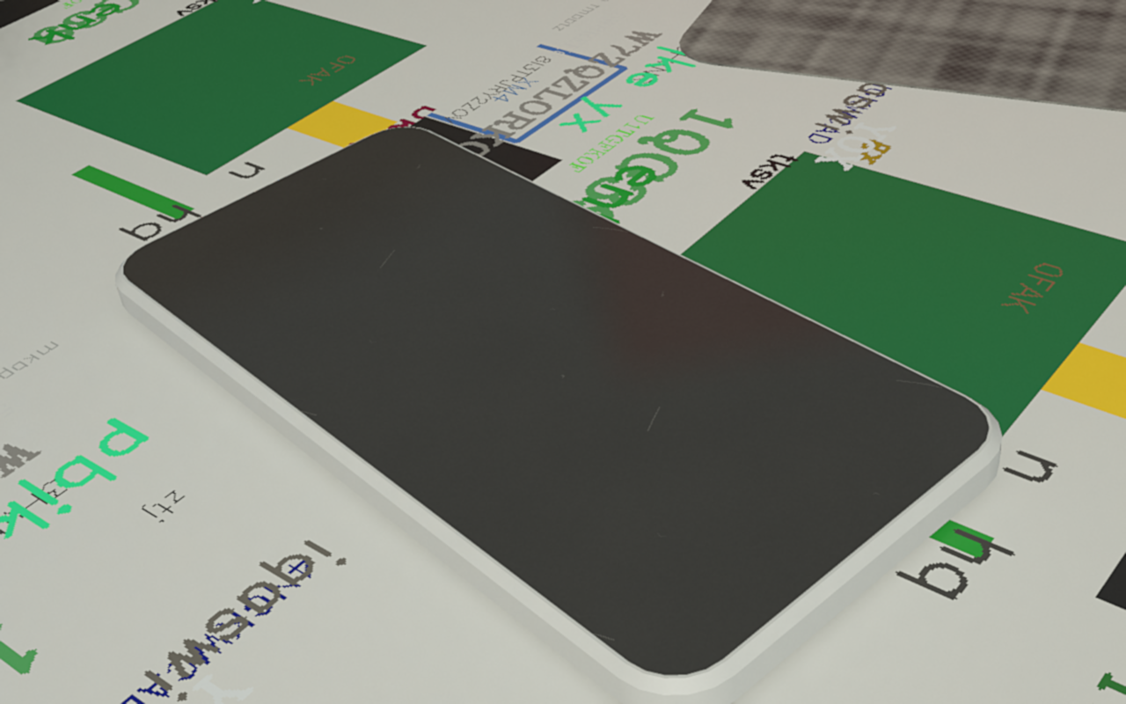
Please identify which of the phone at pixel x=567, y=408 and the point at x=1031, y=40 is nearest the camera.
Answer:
the phone at pixel x=567, y=408
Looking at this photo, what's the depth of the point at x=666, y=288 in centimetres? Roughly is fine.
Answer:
26cm
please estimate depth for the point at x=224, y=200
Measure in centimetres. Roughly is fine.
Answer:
32cm
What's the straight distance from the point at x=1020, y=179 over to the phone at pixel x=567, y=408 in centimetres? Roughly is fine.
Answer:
11cm
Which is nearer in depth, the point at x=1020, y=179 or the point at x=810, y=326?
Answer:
the point at x=810, y=326
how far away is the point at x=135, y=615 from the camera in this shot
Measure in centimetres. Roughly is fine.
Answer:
22cm
